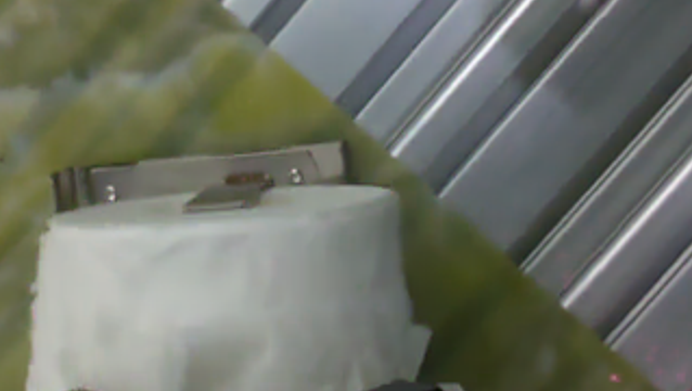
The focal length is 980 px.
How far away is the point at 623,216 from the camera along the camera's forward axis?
35.0 centimetres

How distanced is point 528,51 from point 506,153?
0.036 metres

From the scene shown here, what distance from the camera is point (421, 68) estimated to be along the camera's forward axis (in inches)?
13.37

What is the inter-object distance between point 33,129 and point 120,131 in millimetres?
30

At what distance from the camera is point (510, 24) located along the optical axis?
1.116 feet

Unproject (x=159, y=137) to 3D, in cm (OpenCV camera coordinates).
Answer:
(-6.5, -2.0, 33.6)

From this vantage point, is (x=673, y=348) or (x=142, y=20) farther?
(x=673, y=348)

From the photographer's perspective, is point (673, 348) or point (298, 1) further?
point (673, 348)

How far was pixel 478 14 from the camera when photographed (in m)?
0.339

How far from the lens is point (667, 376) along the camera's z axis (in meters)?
0.358

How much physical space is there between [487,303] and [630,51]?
0.326 feet

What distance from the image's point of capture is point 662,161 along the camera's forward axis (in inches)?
13.75

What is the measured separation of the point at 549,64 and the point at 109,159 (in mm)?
156

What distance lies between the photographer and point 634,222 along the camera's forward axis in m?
0.351

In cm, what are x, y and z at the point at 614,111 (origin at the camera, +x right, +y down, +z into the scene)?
(9.2, -2.9, 34.6)

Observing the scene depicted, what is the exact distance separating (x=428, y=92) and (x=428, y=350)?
0.090 meters

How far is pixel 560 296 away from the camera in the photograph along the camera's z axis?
0.353 metres

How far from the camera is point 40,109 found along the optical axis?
0.332 meters

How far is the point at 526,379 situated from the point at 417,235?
62mm

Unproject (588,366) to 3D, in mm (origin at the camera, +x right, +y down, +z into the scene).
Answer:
(83, 58, 355)
